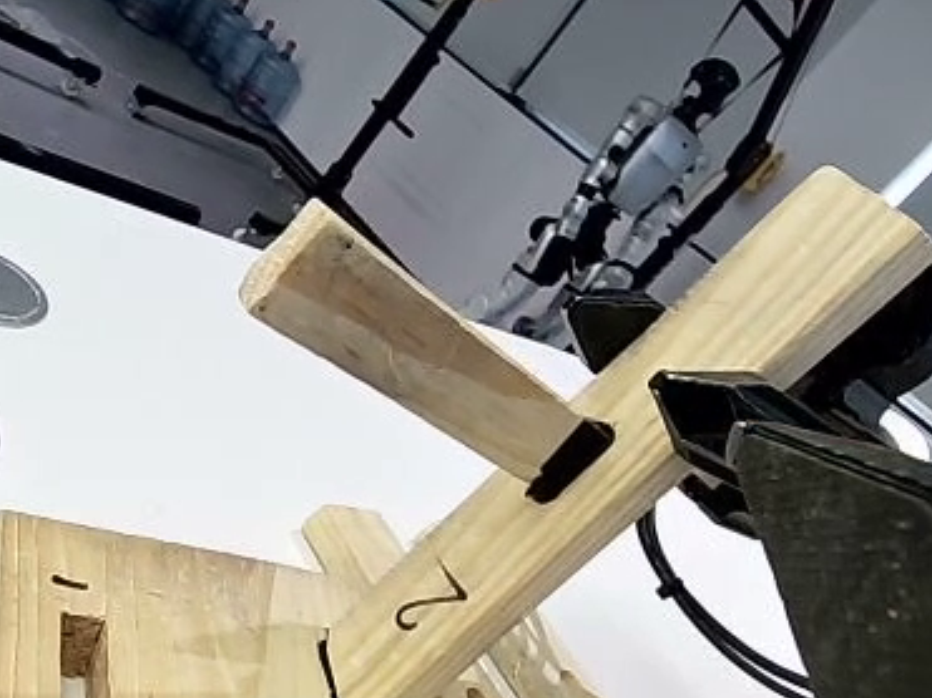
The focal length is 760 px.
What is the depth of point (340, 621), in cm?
25.2
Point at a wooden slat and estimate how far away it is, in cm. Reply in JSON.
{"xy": [350, 287], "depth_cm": 16.3}
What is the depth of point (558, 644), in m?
0.38
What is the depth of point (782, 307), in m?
0.21
